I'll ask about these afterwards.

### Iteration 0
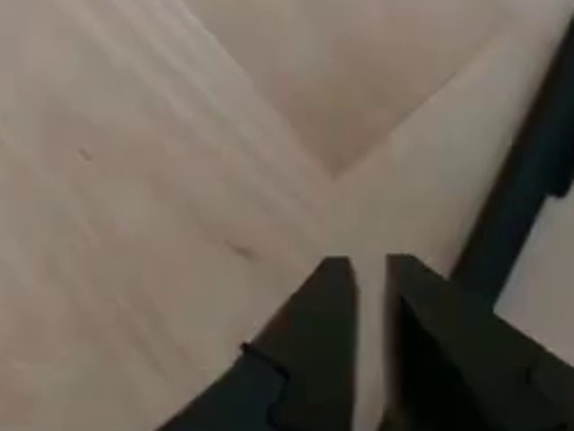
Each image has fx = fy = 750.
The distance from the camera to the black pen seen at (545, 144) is 14.1 cm.
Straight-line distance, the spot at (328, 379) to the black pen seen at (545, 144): 9.0 cm.
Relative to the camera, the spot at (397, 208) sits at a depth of 14.9 cm.

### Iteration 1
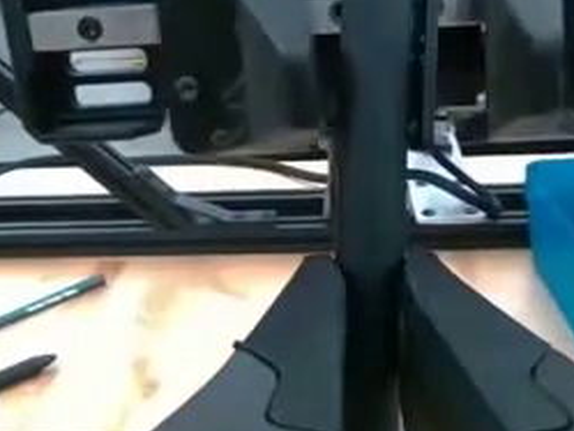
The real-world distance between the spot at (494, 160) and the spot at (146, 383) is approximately 37.6 cm.
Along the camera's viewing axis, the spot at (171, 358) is 42.8 cm out.
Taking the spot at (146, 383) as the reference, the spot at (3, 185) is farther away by 25.0 cm.
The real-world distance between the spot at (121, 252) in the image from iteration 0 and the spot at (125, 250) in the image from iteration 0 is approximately 0.1 cm.
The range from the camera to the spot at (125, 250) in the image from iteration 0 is 15.5 cm.
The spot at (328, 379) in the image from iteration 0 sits 7.0 cm from the camera.
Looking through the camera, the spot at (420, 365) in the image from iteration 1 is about 8.4 cm away.
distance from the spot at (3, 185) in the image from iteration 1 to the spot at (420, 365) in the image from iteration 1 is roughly 63.2 cm
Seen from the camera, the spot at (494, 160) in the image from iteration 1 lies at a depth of 64.6 cm.
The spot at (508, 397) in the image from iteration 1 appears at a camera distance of 6.6 cm.
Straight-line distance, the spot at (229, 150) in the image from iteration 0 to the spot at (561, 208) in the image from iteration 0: 6.7 cm.
